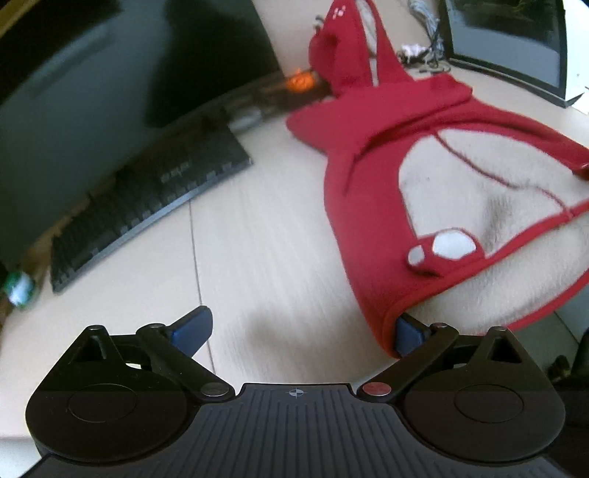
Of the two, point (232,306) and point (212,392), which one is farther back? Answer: point (232,306)
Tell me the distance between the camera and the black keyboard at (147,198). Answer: roughly 15.6 inches
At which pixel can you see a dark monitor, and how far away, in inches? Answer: (122,74), 12.4 inches
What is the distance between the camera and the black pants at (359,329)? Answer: The camera can't see the black pants from here.
